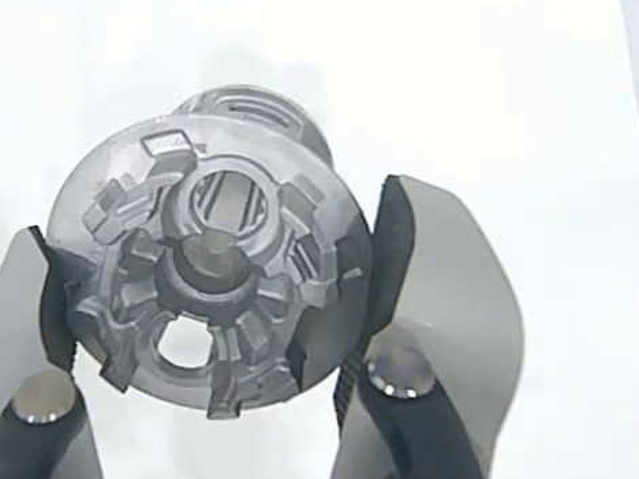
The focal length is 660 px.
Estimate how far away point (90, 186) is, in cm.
10.6
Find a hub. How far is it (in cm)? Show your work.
Position in the image: (193, 299)
Opposite edges: (146, 122), (278, 403)
Apparent size = sqrt((278 - 146)^2 + (403 - 122)^2) = 310 px
Actual size ≈ 5.1 cm
Depth = focal length * actual size / apparent size = 660 * 5.1 / 310 = 10.9 cm
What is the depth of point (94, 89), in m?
0.21
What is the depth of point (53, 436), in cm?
8.1
